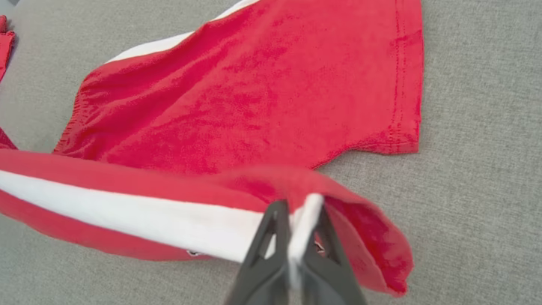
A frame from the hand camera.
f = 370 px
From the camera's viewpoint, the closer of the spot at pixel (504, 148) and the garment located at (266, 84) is the spot at pixel (504, 148).
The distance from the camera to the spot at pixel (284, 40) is 30 centimeters.
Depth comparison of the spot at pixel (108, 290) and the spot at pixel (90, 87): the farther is the spot at pixel (90, 87).
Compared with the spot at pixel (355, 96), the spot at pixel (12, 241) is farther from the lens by 11 centimeters.
